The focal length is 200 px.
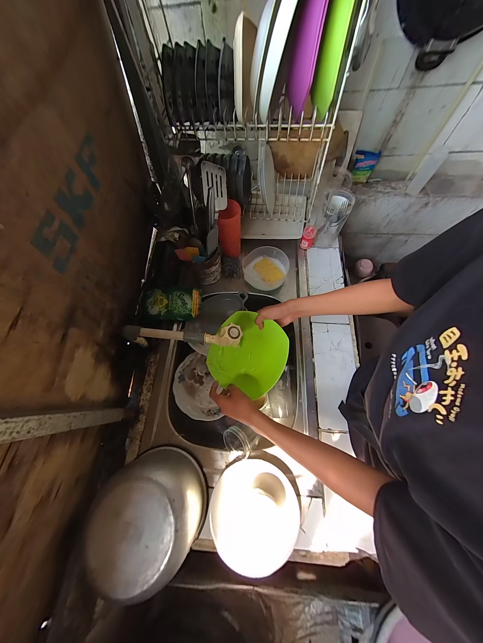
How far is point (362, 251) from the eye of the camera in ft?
3.796

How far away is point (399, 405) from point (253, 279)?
1.709ft

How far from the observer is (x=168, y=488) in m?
0.404

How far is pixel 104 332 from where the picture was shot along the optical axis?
502 millimetres

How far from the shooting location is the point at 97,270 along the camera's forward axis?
46.1 centimetres

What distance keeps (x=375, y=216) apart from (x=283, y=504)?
1.150m

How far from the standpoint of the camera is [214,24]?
24.56 inches

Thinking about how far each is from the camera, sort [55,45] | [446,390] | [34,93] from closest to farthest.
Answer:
[446,390] → [34,93] → [55,45]

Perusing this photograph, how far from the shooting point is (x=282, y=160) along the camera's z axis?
771 mm

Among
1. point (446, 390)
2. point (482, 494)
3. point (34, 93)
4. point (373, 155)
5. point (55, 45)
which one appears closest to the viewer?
point (482, 494)

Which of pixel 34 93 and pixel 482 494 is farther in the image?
pixel 34 93

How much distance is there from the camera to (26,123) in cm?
28.8

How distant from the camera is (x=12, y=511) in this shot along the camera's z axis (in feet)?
1.031

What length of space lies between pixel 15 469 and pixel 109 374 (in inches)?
9.00

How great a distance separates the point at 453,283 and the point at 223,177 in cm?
56.1

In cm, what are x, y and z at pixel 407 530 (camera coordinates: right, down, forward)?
(18.0, 22.6, 22.0)

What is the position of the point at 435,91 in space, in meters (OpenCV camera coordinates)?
(0.611, -0.725, 0.638)

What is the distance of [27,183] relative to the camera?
297 mm

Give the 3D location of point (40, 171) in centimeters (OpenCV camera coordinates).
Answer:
(-30.9, -23.2, 31.4)

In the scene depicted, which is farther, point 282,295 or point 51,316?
point 282,295

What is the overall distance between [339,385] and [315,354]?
105mm

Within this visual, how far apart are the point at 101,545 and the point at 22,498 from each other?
6.20 inches
